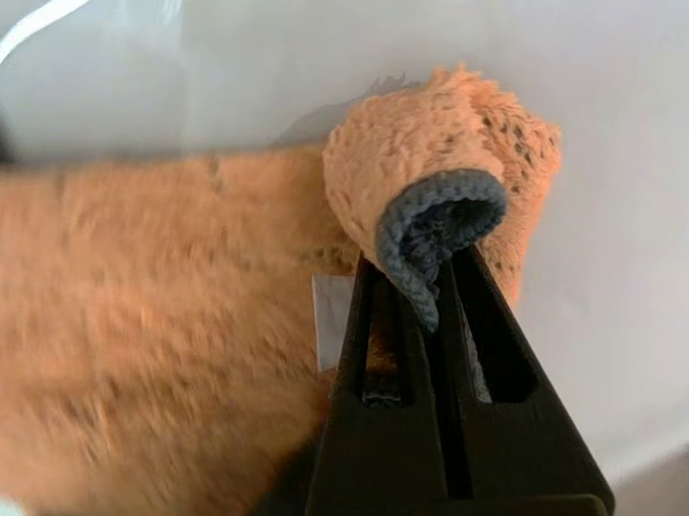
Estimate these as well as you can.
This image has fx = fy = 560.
Q: How much distance separates the camera from point (230, 286)? Tell me briefly.
A: Point (230, 286) is at a depth of 12.4 cm.
Q: How much distance separates the camera from point (7, 132)? Tell me briefly.
A: The picture puts point (7, 132) at a depth of 11.8 cm.
Q: Depth reading at point (130, 331)? Tell me briefly.
A: The range from the camera to point (130, 331) is 12.3 cm.
